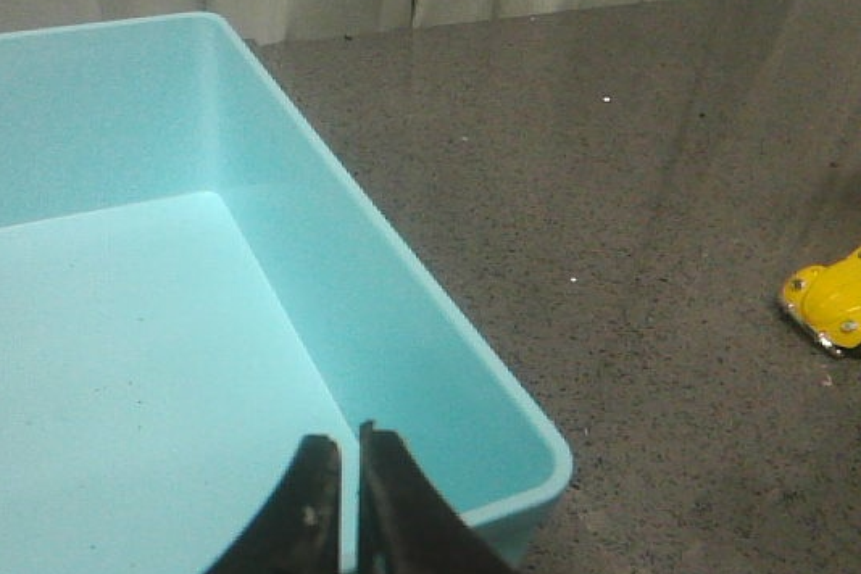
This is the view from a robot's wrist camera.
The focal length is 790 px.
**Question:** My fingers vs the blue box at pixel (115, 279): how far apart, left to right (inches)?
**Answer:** Probably 4.3in left.

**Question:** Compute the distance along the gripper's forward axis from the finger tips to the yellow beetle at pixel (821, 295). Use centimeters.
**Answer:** Something like 26.2cm.

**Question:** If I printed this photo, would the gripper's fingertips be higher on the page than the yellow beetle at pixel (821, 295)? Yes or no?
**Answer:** No.

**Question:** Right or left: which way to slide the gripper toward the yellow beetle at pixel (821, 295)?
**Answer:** Right, judging by the image.

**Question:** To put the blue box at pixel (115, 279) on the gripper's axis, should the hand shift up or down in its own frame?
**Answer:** You'd move down.

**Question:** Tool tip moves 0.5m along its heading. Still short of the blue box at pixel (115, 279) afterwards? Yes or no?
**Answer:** No.

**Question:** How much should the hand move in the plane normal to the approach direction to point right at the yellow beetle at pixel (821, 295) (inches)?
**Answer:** Move the gripper 9.1in right and 2.4in down.

